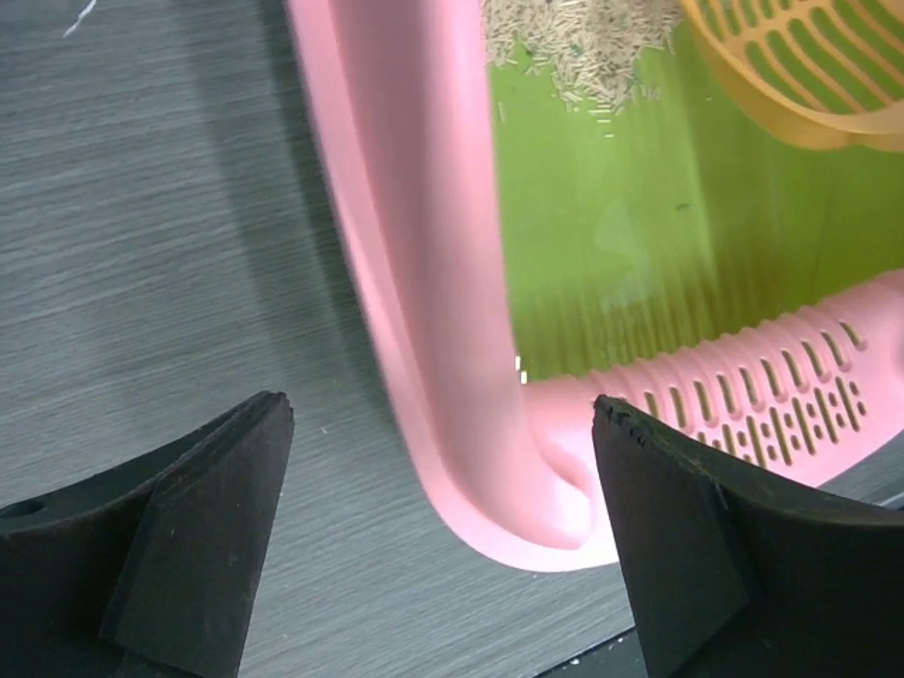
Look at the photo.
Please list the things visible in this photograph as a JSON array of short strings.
["pink tray with a green base", "pale pellets", "yellow-orange slotted scoop", "grey wood-look floor", "two black gripper fingers"]
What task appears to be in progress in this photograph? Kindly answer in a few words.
Apparently cleaning or tending a litter box.
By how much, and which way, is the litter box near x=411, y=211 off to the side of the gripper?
Left 8mm.
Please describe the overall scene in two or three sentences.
A pink tray with a green base rests on a grey, wood-look floor, and its near side has rows of slots. Inside the tray are a heap of pale, elongated pellets and a yellow-orange slotted implement, both partly cut off by the edge of the frame. Two black gripper fingers extend into view from the bottom of the image.
